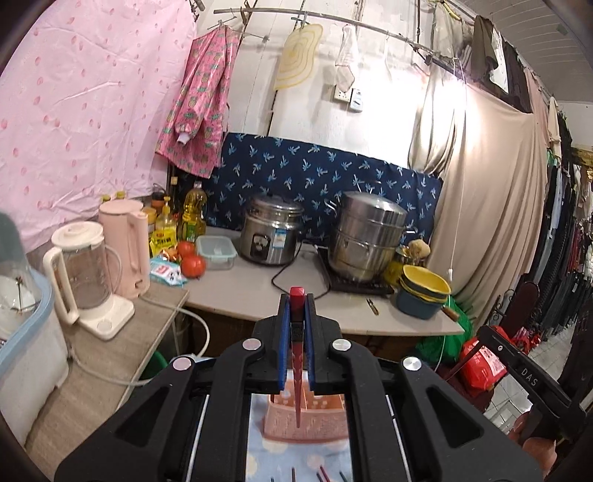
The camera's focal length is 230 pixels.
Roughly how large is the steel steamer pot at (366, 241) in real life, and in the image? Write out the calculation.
Actual size ≈ 33.8 cm
Edges: (356, 281), (368, 193)
Apparent size = √((368 − 356)² + (281 − 193)²) = 89 px
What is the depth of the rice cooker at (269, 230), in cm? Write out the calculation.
Actual size ≈ 21.8 cm
Edges: (243, 226), (297, 236)
Apparent size = √((297 − 243)² + (236 − 226)²) = 55 px
Depth = focal length × actual size ÷ apparent size = 230 × 21.8 ÷ 55 = 91.2 cm
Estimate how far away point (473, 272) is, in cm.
105.4
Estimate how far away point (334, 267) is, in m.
0.896
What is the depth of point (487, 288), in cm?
99.6
